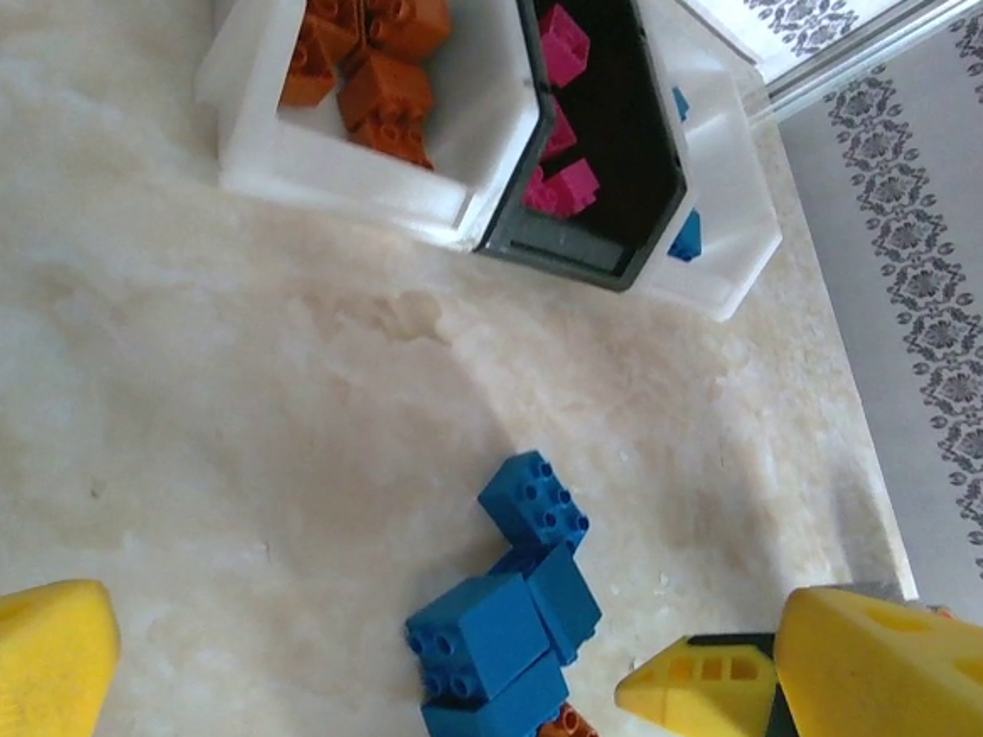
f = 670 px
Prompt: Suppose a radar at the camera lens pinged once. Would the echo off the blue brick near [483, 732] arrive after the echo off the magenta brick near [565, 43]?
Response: No.

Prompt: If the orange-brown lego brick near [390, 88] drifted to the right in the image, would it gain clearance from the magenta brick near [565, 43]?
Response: No.

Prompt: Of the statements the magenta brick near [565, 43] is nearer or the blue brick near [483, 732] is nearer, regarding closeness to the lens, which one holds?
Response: The blue brick is nearer.

